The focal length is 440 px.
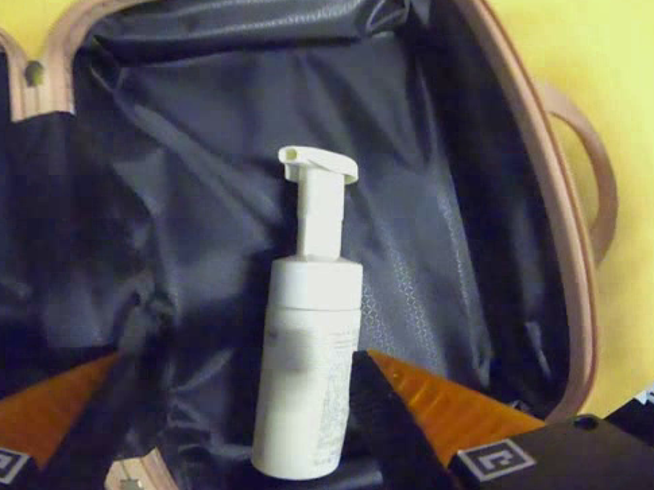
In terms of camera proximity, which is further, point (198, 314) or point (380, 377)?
point (198, 314)

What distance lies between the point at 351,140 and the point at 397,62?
64mm

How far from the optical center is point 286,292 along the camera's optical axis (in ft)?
0.64

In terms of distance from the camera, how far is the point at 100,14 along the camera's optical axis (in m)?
0.16

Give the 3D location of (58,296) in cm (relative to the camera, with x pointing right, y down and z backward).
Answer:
(-10.2, 2.7, -14.7)

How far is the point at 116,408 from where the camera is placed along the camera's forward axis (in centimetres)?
11.6

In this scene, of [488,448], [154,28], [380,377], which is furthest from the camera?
[154,28]

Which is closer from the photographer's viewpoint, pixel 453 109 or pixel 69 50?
pixel 69 50

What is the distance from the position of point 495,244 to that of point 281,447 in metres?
0.16

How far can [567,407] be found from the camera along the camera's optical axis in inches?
7.65

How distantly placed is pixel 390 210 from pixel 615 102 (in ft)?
0.86

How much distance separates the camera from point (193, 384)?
0.700ft

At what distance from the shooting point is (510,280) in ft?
0.73

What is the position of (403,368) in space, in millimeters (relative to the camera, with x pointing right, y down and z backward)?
(27, 49, -144)

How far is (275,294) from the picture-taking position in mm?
197

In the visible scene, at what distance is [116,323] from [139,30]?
16.1 cm

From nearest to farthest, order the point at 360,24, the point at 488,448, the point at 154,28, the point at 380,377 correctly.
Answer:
the point at 488,448 → the point at 380,377 → the point at 154,28 → the point at 360,24

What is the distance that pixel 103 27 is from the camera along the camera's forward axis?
16.6 cm

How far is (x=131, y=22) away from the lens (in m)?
0.17

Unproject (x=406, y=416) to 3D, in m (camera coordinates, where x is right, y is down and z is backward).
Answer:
(0.024, 0.055, -0.111)

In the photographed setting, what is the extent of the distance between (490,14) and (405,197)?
122mm

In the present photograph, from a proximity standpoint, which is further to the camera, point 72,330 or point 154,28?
point 154,28

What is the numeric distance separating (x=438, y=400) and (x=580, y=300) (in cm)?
11.1
